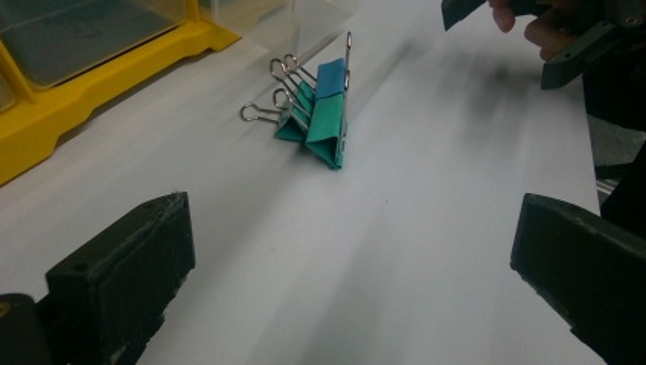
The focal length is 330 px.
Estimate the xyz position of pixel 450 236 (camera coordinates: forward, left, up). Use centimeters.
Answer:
(19.1, -7.3, -3.1)

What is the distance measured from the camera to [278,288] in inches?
6.17

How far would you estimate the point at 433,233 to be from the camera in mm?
190

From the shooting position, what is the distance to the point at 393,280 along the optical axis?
16.8cm

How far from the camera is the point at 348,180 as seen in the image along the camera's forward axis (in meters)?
0.21

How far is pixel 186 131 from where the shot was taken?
0.21 meters

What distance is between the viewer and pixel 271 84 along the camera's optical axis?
257 mm

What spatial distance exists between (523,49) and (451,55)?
10.1 centimetres

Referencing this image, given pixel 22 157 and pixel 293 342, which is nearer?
pixel 293 342

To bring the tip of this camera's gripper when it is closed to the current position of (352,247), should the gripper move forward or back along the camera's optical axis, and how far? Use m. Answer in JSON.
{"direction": "forward", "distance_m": 0.063}

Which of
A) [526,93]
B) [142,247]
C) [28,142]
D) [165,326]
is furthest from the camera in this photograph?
[526,93]

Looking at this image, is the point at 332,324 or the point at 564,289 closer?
the point at 564,289

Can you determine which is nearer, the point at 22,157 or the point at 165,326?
the point at 165,326

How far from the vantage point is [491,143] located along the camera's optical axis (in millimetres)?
250

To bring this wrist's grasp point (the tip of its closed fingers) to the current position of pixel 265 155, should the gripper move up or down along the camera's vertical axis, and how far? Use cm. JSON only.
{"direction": "up", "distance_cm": 2.4}

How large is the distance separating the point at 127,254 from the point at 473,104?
0.29 metres

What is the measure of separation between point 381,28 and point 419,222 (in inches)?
9.43

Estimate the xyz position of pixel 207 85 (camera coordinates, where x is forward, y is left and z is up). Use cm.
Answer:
(24.2, 8.5, 7.1)

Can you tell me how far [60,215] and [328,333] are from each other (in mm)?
144

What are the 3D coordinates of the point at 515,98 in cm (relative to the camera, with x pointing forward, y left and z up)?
(29.7, -17.4, 7.7)

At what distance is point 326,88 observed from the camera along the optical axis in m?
0.22

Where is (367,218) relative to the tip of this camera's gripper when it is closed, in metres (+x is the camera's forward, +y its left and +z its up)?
(0.077, -0.016, -0.013)

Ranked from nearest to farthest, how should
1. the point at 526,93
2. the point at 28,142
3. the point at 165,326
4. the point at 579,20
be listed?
the point at 165,326 → the point at 28,142 → the point at 579,20 → the point at 526,93

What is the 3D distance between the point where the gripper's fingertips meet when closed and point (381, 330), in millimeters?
73

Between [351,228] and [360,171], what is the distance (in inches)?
1.76

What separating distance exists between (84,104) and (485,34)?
391 mm

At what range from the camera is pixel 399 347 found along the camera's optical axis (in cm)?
14.8
